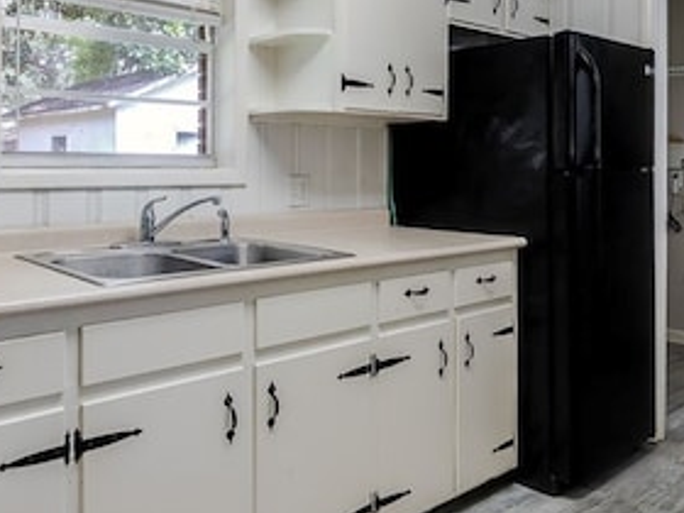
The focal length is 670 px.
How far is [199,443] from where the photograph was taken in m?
1.63

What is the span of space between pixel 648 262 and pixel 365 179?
123 centimetres

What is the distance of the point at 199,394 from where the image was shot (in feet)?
5.32

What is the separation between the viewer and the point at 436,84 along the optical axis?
2719 mm

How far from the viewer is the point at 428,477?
2374 millimetres

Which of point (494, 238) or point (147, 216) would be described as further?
point (494, 238)

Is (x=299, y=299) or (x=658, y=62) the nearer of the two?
(x=299, y=299)

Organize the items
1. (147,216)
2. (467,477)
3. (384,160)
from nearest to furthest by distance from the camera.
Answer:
(147,216) < (467,477) < (384,160)

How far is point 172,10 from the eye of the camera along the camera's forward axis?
7.27 feet

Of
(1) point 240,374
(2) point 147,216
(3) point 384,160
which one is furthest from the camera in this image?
(3) point 384,160

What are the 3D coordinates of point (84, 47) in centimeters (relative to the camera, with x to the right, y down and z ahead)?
(-84, -68, 202)

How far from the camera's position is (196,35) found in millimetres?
2334

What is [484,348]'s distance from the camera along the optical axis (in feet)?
8.44

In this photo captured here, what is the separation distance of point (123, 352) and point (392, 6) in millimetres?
1717

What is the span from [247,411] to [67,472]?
1.62 ft

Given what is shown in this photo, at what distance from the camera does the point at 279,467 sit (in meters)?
1.85

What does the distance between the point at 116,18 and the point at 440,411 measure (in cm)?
169

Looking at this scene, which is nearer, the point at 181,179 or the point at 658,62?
the point at 181,179

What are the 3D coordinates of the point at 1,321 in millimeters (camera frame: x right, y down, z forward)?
(-666, 131, 1235)

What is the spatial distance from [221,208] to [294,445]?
0.76 metres

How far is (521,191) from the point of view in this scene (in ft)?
8.76

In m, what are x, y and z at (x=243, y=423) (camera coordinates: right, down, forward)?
(-0.26, 0.41, 1.74)

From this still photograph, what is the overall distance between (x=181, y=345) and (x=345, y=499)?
0.78 m
